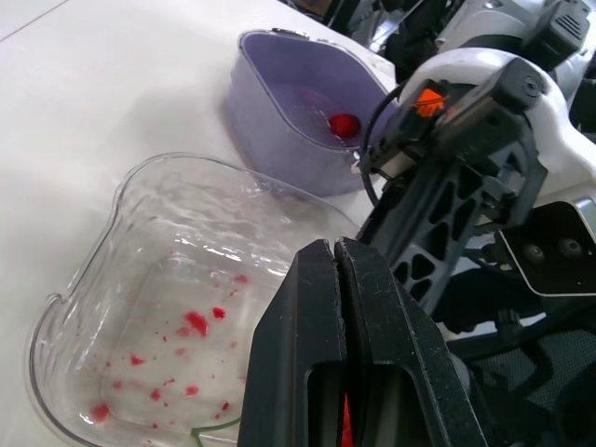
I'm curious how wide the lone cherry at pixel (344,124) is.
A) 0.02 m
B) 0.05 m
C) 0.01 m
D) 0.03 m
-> D
